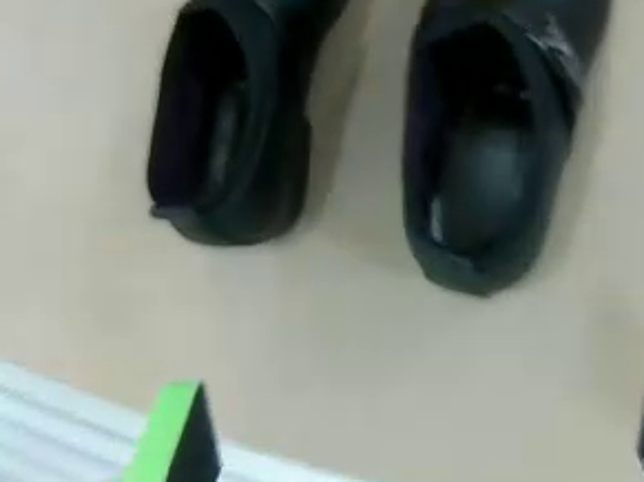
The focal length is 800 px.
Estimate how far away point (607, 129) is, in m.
0.42
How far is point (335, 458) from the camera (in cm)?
44.9
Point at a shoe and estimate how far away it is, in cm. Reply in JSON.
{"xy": [512, 25], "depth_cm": 34.2}
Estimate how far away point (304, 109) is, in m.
0.44
